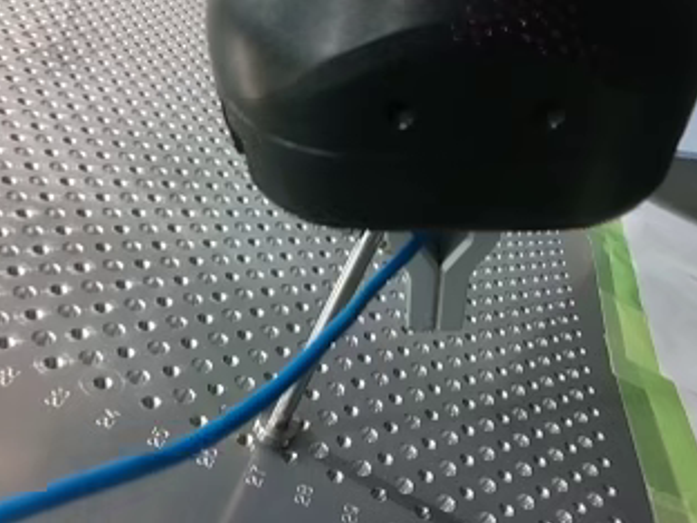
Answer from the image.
> Which one is more distant from the lens: point (27,99) or point (269,419)?
Between point (27,99) and point (269,419), the one lying at greater depth is point (27,99).
> How far from the camera would you say the plain post at (349,278) is?
The plain post at (349,278) is at a depth of 23.8 cm.
> Work out how far point (519,298) is from the camera's viewpoint.
The distance from the camera to point (519,298) is 46.5 cm.
> What's the straight distance from the plain post at (349,278) over to point (204,483)?
The estimated distance from point (204,483) to the plain post at (349,278) is 9.4 cm.
> For this image, is point (483,390) less than 60 cm away from the camera? (yes/no)
yes
> I want to know how far point (204,483) is from the camera.
From the lens, point (204,483) is about 25.2 cm away.
